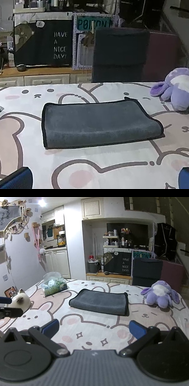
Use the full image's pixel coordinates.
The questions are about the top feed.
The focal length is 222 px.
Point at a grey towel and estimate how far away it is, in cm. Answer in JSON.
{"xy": [97, 123], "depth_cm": 59.0}
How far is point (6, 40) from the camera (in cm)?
223.4
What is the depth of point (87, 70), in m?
2.355
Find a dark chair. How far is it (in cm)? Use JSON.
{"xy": [121, 55], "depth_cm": 144.7}
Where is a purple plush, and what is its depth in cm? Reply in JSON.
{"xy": [184, 92], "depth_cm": 69.4}
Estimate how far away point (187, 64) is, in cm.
261.6
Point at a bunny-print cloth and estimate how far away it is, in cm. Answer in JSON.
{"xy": [106, 168], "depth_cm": 47.0}
